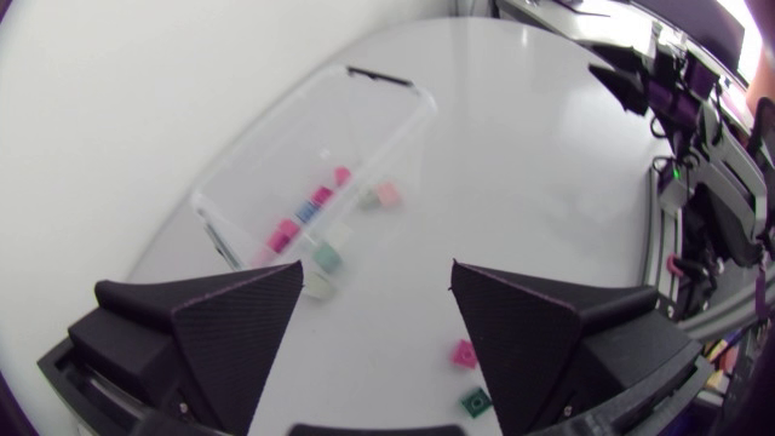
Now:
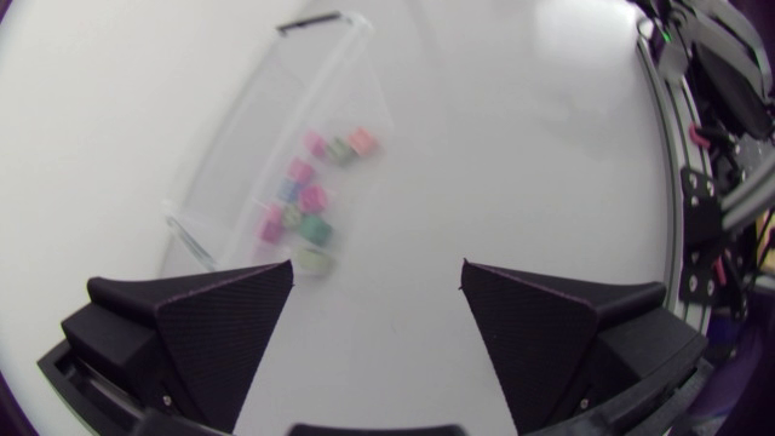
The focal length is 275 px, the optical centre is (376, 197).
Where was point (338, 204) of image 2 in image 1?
[352, 241]
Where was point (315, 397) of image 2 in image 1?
[288, 402]
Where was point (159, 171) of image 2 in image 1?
[182, 148]
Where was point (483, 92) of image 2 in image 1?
[502, 179]
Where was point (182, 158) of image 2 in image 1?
[207, 143]
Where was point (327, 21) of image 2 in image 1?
[398, 84]
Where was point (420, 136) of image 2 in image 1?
[439, 203]
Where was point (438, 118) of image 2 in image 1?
[459, 191]
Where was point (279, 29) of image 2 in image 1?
[347, 69]
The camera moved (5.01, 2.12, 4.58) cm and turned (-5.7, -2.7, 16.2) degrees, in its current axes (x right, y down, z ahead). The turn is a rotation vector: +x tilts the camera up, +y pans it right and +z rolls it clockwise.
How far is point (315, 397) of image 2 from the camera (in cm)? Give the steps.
Same point in image 1: (288, 402)
Lens distortion: too large to triangulate
Estimated depth ≈ 27.8 cm
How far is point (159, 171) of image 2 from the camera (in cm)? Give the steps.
Same point in image 1: (182, 148)
Lens distortion: too large to triangulate
Estimated depth ≈ 48.0 cm
